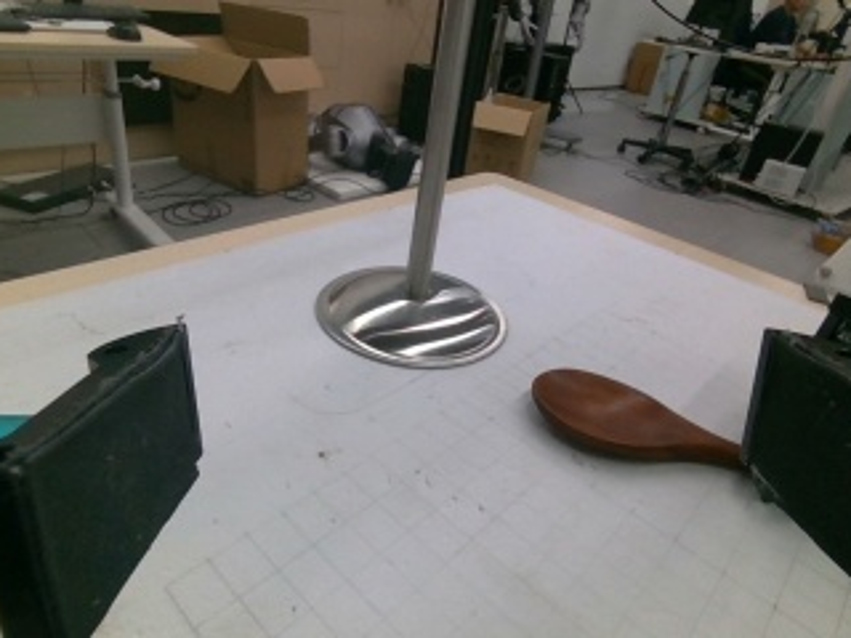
Physically, the wooden spoon is about 5.3 in in length.
The wooden spoon is at a depth of 13.9 in.
